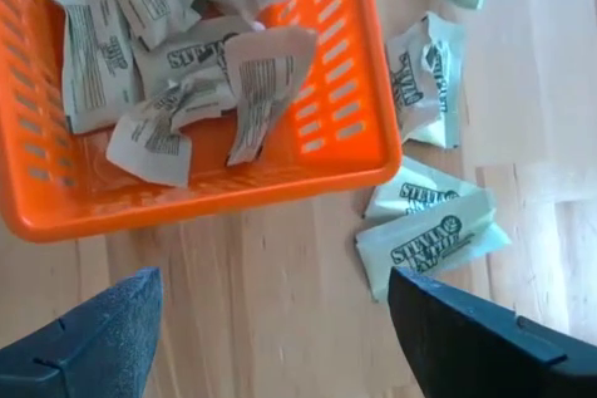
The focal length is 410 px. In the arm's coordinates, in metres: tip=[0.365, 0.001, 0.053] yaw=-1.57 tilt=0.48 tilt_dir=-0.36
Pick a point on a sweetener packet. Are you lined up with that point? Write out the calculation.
Sweetener packet: at (420, 187)
Going straight down, the gripper lands at: (238, 269)
Gap right in the picture ≈ 0.085 m
Gap up in the picture ≈ 0.037 m
Picture right, in the arm's axes = (cos(yaw), sin(yaw)) = (cos(-1.57), sin(-1.57)) = (0.001, -1.000)
Picture up, in the arm's axes = (-sin(yaw), cos(yaw)) = (1.000, 0.001)
Move = gap right · picture right + gap up · picture up = 0.085 · (0.001, -1.000) + 0.037 · (1.000, 0.001) = (0.037, -0.085) m
New position = tip + move = (0.365, 0.001) + (0.037, -0.085) = (0.402, -0.084) m
Distance to move = √(0.037² + (-0.085)²) = 0.093 m
Lined up (within 0.02 m)? 0.093 ≥ 0.02, so no
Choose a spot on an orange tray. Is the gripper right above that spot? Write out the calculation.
Orange tray: at (69, 197)
Going straight down, the gripper lands at: (238, 269)
Gap right in the picture ≈ -0.063 m
Gap up in the picture ≈ 0.025 m
Picture right, in the arm's axes = (cos(yaw), sin(yaw)) = (cos(-1.57), sin(-1.57)) = (0.001, -1.000)
Picture up, in the arm's axes = (-sin(yaw), cos(yaw)) = (1.000, 0.001)
Move = gap right · picture right + gap up · picture up = -0.063 · (0.001, -1.000) + 0.025 · (1.000, 0.001) = (0.025, 0.063) m
New position = tip + move = (0.365, 0.001) + (0.025, 0.063) = (0.390, 0.064) m
Distance to move = √(0.025² + 0.063²) = 0.068 m
Lined up (within 0.02 m)? 0.068 ≥ 0.02, so no
